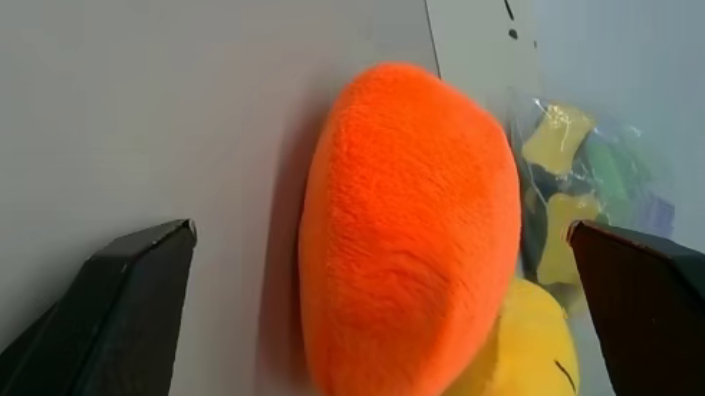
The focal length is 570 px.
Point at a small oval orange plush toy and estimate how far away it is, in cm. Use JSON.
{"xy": [408, 240], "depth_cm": 12.0}
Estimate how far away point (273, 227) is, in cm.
14.2
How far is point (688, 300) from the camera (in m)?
0.071
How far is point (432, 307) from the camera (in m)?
0.120
